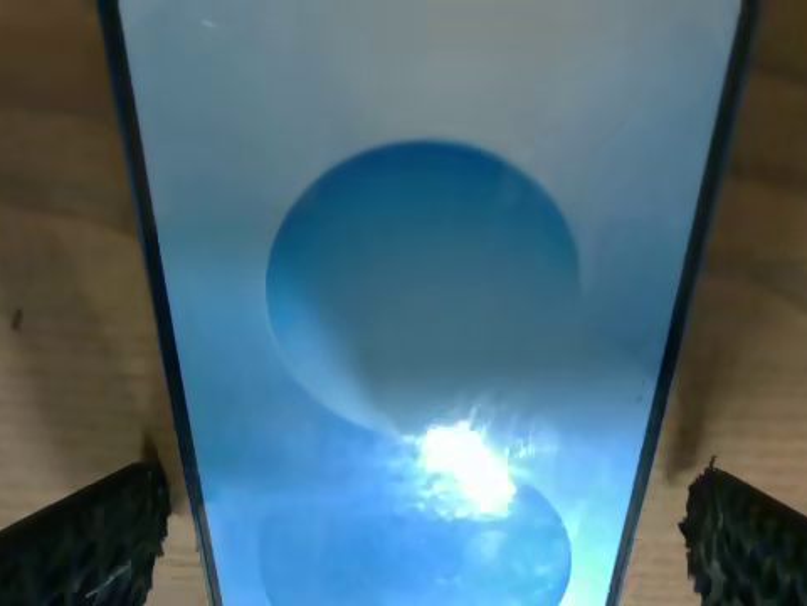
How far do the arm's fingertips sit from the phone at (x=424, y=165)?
57 mm
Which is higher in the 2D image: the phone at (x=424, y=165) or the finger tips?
the phone at (x=424, y=165)
